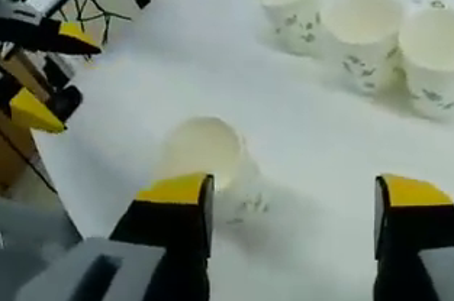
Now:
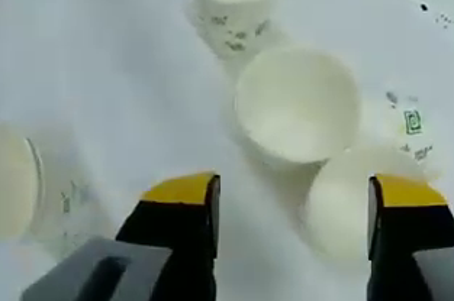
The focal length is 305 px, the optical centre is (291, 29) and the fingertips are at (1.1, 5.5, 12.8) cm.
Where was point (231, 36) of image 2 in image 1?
[303, 29]
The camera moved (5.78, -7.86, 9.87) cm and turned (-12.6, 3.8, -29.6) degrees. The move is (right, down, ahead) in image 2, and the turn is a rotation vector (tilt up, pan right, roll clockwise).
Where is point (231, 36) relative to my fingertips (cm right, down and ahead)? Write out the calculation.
In image 1: (303, 29)
Lens distortion: small
Without the rotation = (303, 29) rotated by (12.6, -3.8, 29.6) degrees = (299, -35)
Disparity in y = -35 - 36 = -71 px
Pixels from centre = -35 - 29 = -64 px
Depth = (focal length * move down - pixels from centre * move ahead) / disparity = (305 * (-7.86) - (-64) * 9.87) / (-71) = (-2397.3 - (-631.68)) / (-71) = -1765.62 / (-71) = 24.9 cm
Right of the camera = (x - centre x) * depth / focal length = (231 - 291) * 24.9 / 305 = -4.9 cm
Down from the camera = (y - centre y) * depth / focal length = (36 - 29) * 24.9 / 305 = 0.6 cm
From the fingertips = (right, down, depth) - fingertips = (-4.9, 0.6, 24.9) - (1.1, 5.5, 12.8) = (-6.0, -4.9, 12.1) cm
Between the fingers? no
